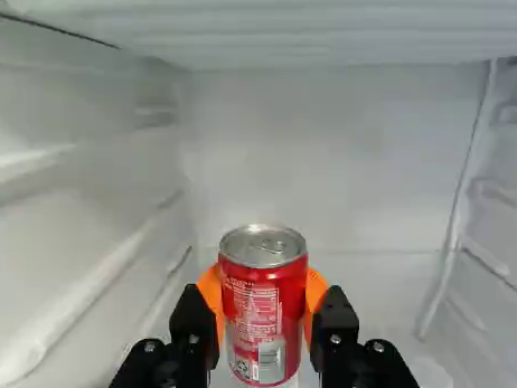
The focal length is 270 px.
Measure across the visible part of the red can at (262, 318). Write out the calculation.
Actual size ~ 11.2 cm
Endpoints: (262, 225), (262, 386)
Size in pixels = 386 - 225 = 161 px
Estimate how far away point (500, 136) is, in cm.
30.5
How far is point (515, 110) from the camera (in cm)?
28.4
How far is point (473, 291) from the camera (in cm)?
34.9
